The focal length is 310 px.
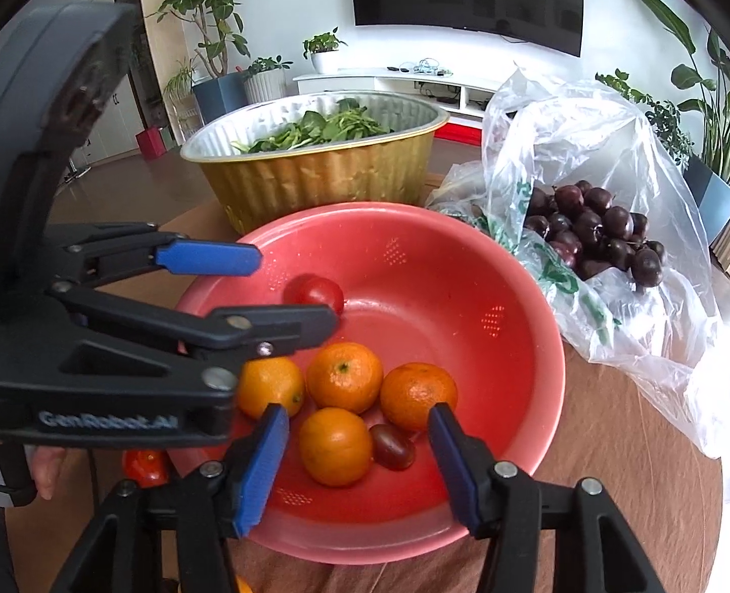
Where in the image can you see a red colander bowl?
[508,264]

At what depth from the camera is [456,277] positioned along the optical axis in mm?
184

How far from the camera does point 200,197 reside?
4.729 feet

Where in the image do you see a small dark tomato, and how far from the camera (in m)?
[393,447], 0.135 m

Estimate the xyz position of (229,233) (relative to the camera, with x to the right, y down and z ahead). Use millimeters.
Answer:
(-137, -67, 292)

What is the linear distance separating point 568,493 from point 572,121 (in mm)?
246

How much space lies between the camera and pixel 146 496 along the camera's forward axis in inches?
2.17

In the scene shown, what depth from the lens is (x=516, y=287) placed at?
0.487 ft

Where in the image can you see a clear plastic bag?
(649, 304)

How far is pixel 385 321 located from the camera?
0.661ft

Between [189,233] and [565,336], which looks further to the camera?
[189,233]

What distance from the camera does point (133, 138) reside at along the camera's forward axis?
2.351m

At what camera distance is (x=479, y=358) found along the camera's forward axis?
6.56 inches

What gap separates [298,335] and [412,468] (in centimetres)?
8.7

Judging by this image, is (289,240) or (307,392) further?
(289,240)

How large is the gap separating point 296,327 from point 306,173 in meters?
0.126

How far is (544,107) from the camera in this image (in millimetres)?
171

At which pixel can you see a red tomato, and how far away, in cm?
[321, 291], 19.0 cm

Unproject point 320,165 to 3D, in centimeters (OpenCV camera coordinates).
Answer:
(-2.8, -8.6, 18.8)

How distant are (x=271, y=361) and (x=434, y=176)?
0.964 feet

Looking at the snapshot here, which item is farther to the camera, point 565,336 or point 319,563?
point 565,336
